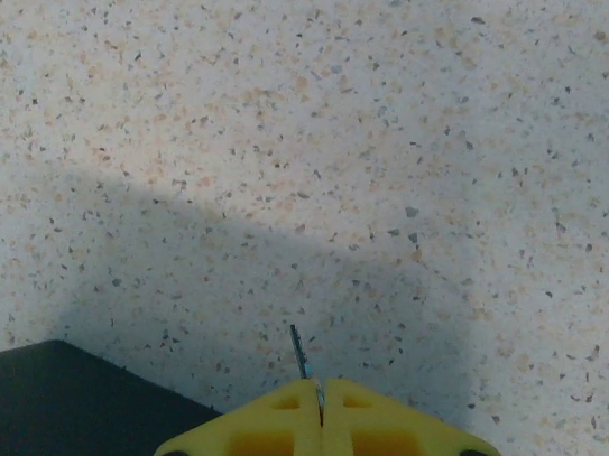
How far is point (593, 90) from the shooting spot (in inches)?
5.59

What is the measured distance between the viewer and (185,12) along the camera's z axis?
0.168 metres

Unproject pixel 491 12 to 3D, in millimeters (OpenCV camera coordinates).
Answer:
(64, -74, 150)

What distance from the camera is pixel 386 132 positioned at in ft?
0.498

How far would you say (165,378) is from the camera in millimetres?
157

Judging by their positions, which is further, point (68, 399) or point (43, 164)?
point (43, 164)

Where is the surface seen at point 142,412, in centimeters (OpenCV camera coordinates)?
(-4.8, 5.6, 13.1)

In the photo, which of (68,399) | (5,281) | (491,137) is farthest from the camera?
(5,281)

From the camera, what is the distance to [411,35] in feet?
0.503

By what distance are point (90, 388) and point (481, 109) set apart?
15.5 cm

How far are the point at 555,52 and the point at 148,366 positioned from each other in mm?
178

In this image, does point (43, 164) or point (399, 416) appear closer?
point (399, 416)

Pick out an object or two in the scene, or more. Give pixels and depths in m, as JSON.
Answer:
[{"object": "box", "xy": [45, 417], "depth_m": 0.109}, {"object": "key", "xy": [300, 355], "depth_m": 0.144}]

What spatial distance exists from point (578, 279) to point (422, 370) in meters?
0.058

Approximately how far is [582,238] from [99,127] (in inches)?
6.93

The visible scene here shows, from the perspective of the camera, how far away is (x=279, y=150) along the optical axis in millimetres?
157

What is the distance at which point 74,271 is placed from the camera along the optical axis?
166 mm

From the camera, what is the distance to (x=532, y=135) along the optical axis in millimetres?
144
